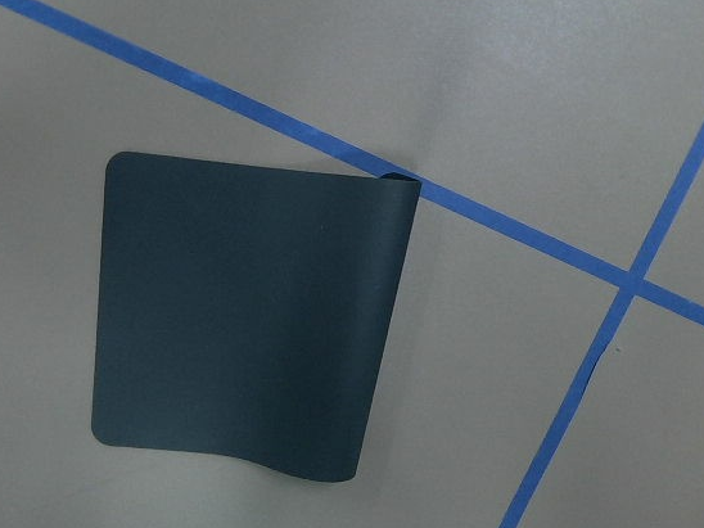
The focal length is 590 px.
From this vantage point, how far off is the spot at [600, 416]? [inches] Maybe 13.9 inches.
If I drew a straight line from the spot at [163, 487] to the spot at [684, 269], how long would it be? [inches] Somewhere around 12.8 inches.
Estimate depth: the spot at [477, 144]. [inches] It's 12.8 inches away.
Give me the range from the camera to the spot at [21, 104]. [inches] Around 12.1 inches.
Depth of the spot at [308, 132] from the viewer? [inches] It's about 12.6 inches away.
What is the distance between the camera and the spot at [159, 519]? [inches] It's 13.6 inches away.
Would you say the spot at [684, 269] lies more than 6 inches from where the camera is? yes
How far from the spot at [477, 144] is the spot at [21, 104]? [inches] I'd say 9.6 inches.
